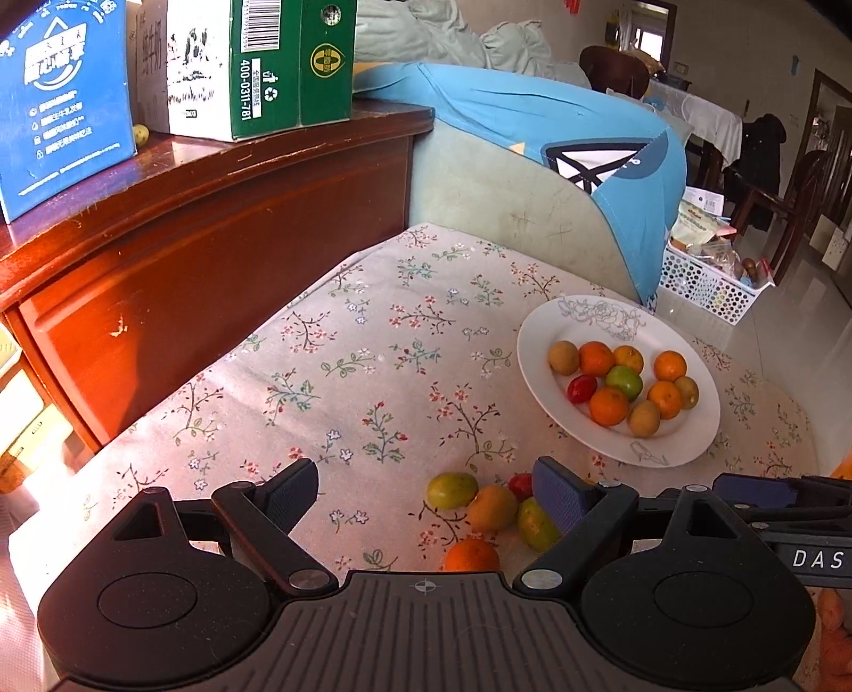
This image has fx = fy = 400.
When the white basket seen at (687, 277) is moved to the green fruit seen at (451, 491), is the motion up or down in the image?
down
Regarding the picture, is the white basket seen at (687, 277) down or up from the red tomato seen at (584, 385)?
up
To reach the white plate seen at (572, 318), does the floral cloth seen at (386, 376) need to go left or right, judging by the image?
right
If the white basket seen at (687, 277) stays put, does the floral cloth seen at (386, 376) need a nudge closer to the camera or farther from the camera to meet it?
farther
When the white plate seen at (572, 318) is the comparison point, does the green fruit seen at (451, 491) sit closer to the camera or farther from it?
closer
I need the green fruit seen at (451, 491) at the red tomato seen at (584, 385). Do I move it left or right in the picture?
right
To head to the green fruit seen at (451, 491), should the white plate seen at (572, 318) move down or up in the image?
down
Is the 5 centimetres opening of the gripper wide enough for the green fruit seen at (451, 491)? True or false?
true
